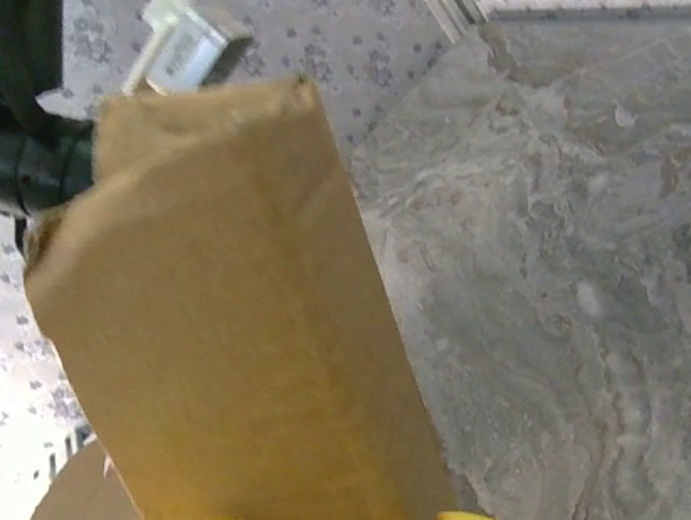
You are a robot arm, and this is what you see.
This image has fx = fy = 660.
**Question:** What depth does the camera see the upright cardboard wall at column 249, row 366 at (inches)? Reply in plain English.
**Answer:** It's about 3.3 inches away.

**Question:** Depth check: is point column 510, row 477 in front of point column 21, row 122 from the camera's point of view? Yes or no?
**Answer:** No.

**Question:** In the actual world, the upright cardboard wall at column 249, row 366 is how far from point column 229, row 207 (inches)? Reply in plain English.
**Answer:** ~0.8 inches

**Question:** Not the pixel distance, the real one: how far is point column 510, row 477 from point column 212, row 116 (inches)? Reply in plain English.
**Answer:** I'd say 14.2 inches.

